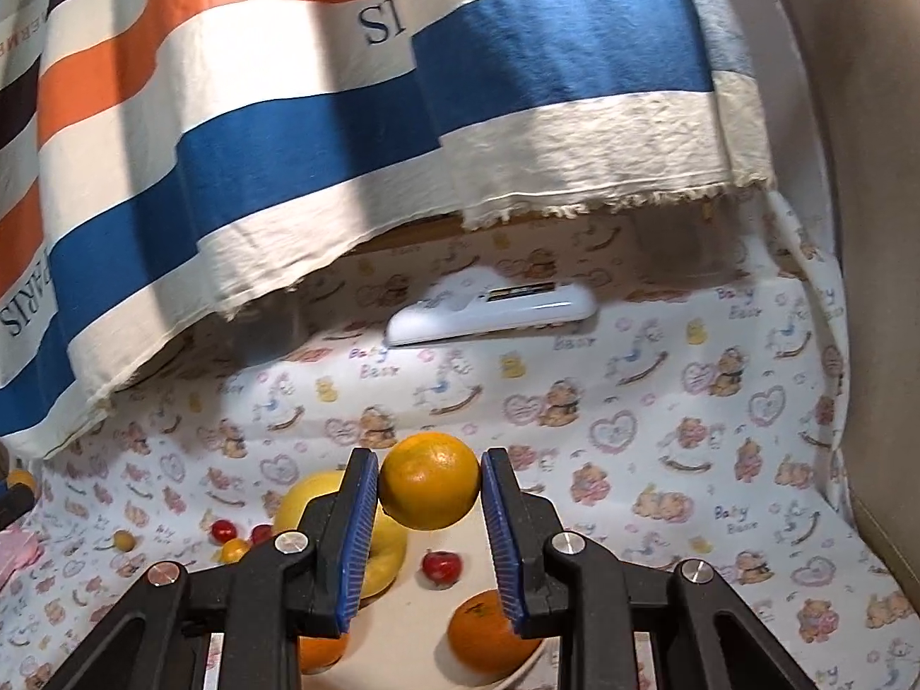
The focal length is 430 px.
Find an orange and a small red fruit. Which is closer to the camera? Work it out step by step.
Orange: at (430, 475), depth ≈ 11.3 cm
Small red fruit: at (442, 568), depth ≈ 24.7 cm
Comparison: 11.3 < 24.7
Closer: orange
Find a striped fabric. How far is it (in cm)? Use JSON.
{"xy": [183, 86], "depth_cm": 19.3}
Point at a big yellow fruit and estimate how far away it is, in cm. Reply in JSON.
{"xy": [387, 542], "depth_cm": 24.0}
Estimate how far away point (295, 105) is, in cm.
23.4
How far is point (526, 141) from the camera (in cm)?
18.7
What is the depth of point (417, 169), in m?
0.302
